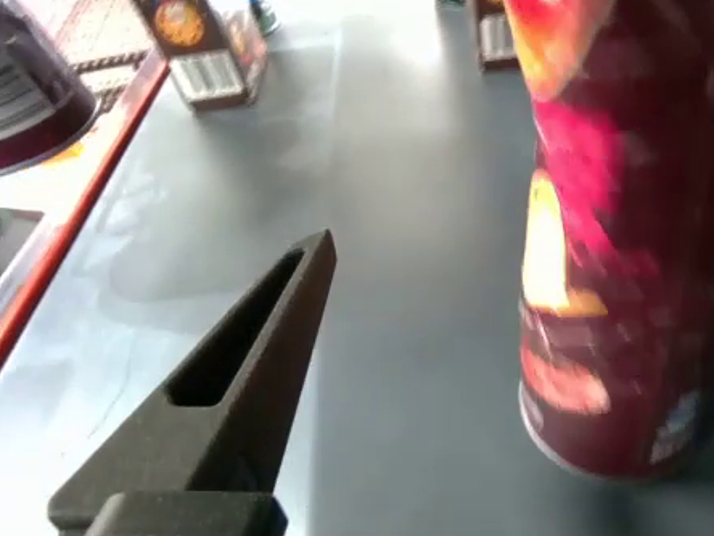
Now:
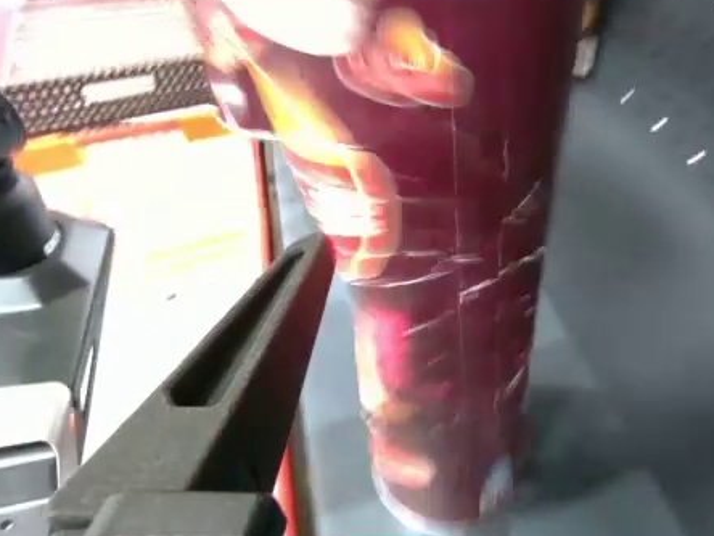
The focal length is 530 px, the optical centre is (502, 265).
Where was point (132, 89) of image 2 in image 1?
[111, 75]
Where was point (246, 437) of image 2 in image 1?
on the gripper
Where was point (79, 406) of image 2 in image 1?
out of view
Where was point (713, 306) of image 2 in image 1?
hidden
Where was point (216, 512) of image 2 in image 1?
on the gripper
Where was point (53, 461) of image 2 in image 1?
out of view
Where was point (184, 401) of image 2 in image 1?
on the gripper
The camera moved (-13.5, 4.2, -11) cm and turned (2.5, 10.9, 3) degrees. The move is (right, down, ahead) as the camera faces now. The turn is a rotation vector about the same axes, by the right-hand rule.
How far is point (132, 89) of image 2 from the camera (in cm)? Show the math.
In image 1: (111, 75)
Lens distortion: small
With the camera's turn undone = (111, 75) rotated by (-2.5, -10.9, -3) degrees = (-76, 95)
Disparity in x = -76 - 132 = -208 px
Pixels from centre = -76 - 502 = -578 px
Depth = (focal length * move right - pixels from centre * move ahead) / disparity = (530 * (-13.5) - (-578) * (-11)) / (-208) = (-7155 - 6358) / (-208) = -13513 / (-208) = 65.0 cm
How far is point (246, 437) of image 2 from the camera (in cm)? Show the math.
In image 1: it moves with the camera, so can't triangulate
Estimated depth ~ 8.0 cm
